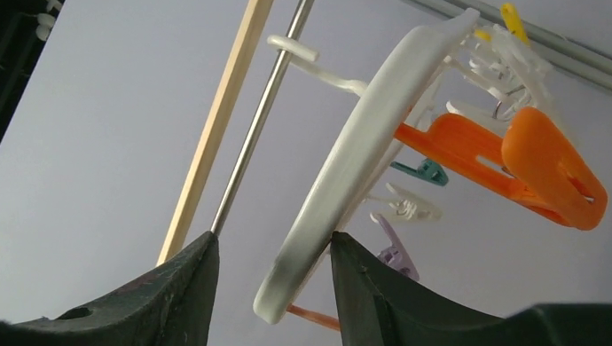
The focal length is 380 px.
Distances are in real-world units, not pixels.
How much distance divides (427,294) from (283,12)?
559mm

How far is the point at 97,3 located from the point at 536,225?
0.729 metres

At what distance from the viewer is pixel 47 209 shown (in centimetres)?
53.9

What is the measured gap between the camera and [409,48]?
0.129 m

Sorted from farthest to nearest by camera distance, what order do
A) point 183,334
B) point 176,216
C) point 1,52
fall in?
point 1,52, point 176,216, point 183,334

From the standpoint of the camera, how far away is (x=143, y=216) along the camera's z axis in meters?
0.546

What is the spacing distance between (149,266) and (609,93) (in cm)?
72.7

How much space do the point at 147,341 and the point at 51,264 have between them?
1.932ft

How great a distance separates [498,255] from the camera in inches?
22.22

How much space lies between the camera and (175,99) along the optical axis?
0.558 m

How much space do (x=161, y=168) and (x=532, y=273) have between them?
1.842ft

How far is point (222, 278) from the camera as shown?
1.789 ft

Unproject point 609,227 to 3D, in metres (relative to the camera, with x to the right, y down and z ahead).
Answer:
(0.444, 0.080, 0.576)

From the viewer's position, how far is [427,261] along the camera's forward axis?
558 millimetres

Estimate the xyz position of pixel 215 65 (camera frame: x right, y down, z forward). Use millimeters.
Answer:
(-135, -159, 564)

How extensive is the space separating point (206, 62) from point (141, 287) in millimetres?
525

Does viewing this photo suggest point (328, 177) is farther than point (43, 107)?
No

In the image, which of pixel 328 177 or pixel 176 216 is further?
pixel 176 216

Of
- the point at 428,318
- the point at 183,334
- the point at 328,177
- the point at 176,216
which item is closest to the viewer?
the point at 428,318

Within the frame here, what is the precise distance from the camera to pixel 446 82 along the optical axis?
0.582 meters

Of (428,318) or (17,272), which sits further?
(17,272)

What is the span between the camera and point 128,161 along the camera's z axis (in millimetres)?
549

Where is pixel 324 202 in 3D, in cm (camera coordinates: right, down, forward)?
(0.6, 1.0, 13.0)
